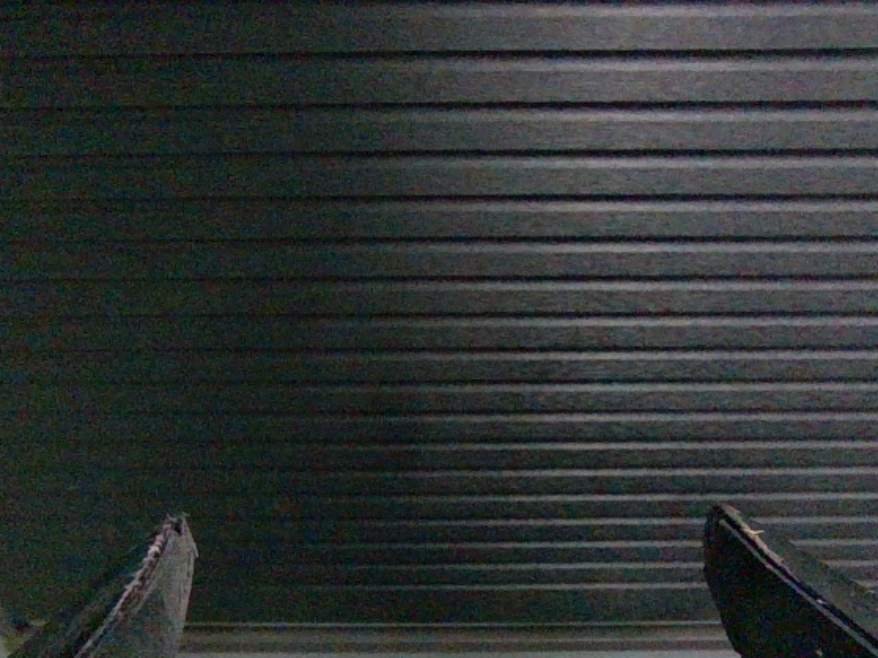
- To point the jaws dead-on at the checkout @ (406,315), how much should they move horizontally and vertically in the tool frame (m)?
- right: 0.004 m / down: 0.084 m
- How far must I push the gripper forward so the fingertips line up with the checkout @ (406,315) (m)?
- 0.275 m
